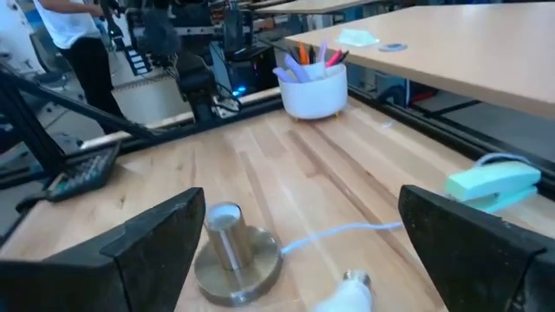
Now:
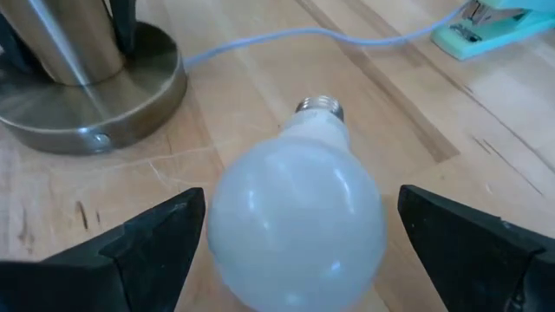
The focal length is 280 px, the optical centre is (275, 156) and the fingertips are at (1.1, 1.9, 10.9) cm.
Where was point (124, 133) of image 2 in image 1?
[252, 294]
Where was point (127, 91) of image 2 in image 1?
[254, 271]
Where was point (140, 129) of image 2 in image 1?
[261, 290]
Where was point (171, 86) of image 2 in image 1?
[275, 266]
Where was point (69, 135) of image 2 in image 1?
[227, 298]
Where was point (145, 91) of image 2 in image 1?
[262, 271]
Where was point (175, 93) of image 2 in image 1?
[277, 269]
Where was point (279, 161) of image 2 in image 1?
out of view
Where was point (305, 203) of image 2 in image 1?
out of view
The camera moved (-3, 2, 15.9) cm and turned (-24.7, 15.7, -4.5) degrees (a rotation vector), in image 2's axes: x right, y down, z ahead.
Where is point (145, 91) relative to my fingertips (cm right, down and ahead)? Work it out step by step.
Match in image 1: (262, 271)
Lens distortion: small
With the camera's turn undone = (262, 271) rotated by (24.7, -15.7, 4.5) degrees = (181, 142)
Parallax in y = 142 - 91 = 51 px
Pixels from centre = 142 - 156 = -14 px
Depth = (focal length · move down - pixels from centre · move ahead) / parallax = (280 · 2 - (-14) · 15.9) / 51 = (560 - (-222.6)) / 51 = 782.6 / 51 = 15.3 cm
Right of the camera = (x - centre x) · depth / focal length = (145 - 275) · 15.3 / 280 = -7.1 cm
Down from the camera = (y - centre y) · depth / focal length = (91 - 156) · 15.3 / 280 = -3.6 cm
From the fingertips = (right, down, depth) - fingertips = (-7.1, -3.6, 15.3) - (1.1, 1.9, 10.9) = (-8.2, -5.5, 4.4) cm
Between the fingers? no
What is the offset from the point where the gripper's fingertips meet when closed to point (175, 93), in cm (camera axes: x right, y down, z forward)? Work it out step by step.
Match in image 1: (277, 269)
Lens distortion: small
With the camera's turn undone = (277, 269) rotated by (24.7, -15.7, 4.5) degrees = (196, 141)
Parallax in y = 141 - 93 = 48 px
Pixels from centre = 141 - 156 = -15 px
Depth = (focal length · move down - pixels from centre · move ahead) / parallax = (280 · 2 - (-15) · 15.9) / 48 = (560 - (-238.5)) / 48 = 798.5 / 48 = 16.6 cm
Right of the camera = (x - centre x) · depth / focal length = (175 - 275) · 16.6 / 280 = -5.9 cm
Down from the camera = (y - centre y) · depth / focal length = (93 - 156) · 16.6 / 280 = -3.7 cm
From the fingertips = (right, down, depth) - fingertips = (-5.9, -3.7, 16.6) - (1.1, 1.9, 10.9) = (-7.0, -5.6, 5.7) cm
Between the fingers? no
